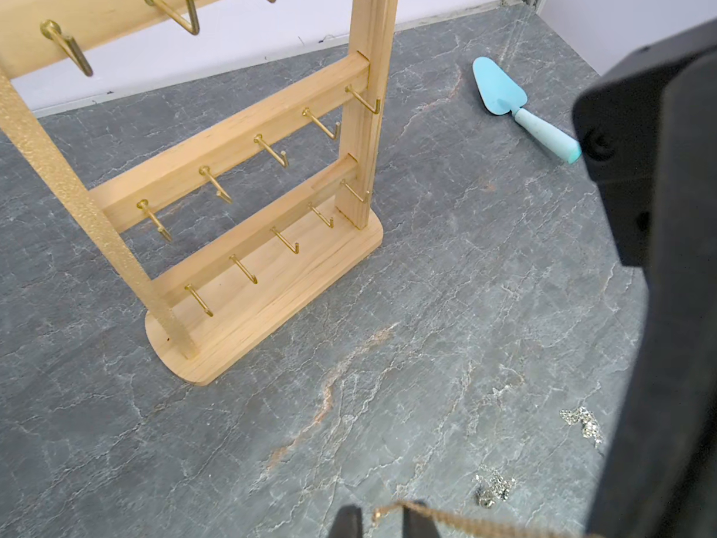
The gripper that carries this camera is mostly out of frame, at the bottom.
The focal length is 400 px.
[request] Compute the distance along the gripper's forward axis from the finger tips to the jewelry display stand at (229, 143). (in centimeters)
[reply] approx. 19.5 cm
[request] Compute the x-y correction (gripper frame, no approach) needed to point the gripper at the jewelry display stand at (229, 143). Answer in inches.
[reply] left 3.5 in; up 2.3 in
